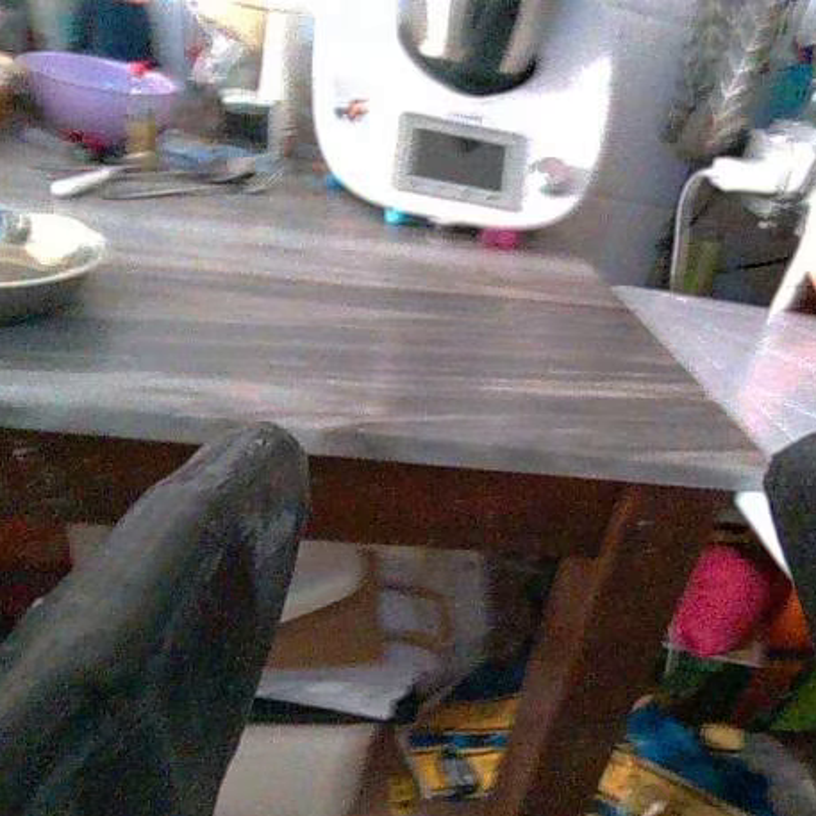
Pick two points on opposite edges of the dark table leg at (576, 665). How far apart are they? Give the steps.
Real size ~ 7.5 cm
Edge pixels: (537, 649), (643, 692)
Apparent size = sqrt((643 - 537)**2 + (692 - 649)**2) = 114 px
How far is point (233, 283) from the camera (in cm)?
45.0
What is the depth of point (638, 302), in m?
0.621
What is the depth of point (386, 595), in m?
0.859
